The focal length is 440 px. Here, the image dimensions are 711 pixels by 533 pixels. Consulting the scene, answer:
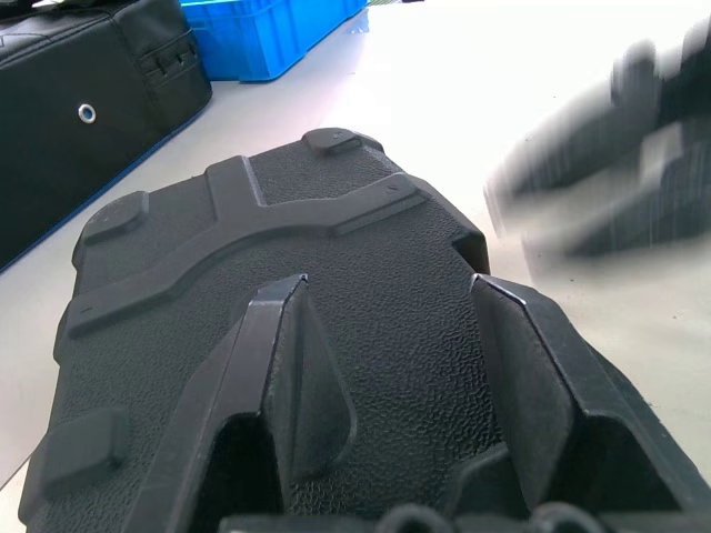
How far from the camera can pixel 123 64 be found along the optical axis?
34.1 cm

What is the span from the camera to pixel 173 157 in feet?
1.160

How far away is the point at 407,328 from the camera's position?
12.0 centimetres

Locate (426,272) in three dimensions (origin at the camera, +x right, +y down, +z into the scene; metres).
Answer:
(0.022, 0.001, 0.139)

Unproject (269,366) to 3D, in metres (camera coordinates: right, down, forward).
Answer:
(-0.013, 0.014, 0.065)

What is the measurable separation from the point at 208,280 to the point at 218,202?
0.050 metres

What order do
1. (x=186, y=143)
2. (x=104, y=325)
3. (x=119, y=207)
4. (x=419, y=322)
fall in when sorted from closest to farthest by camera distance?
(x=419, y=322), (x=104, y=325), (x=119, y=207), (x=186, y=143)

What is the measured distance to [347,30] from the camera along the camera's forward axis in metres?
0.542

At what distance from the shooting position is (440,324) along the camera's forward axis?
121 mm

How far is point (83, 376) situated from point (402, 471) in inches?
4.11

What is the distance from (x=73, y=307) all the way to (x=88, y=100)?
0.232m

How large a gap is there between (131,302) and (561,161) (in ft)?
0.472

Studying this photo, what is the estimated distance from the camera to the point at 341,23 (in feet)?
1.874

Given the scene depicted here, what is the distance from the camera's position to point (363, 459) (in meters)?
0.098

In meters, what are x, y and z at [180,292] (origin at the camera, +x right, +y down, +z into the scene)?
(-0.059, 0.008, 0.148)

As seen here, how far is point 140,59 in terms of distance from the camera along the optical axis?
0.356 m

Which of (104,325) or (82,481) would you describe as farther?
(104,325)

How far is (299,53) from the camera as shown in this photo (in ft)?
1.580

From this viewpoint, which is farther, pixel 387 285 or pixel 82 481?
pixel 387 285

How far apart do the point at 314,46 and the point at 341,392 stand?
504 mm

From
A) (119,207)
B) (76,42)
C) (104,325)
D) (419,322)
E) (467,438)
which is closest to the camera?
(467,438)

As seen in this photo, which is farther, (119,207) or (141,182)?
(141,182)
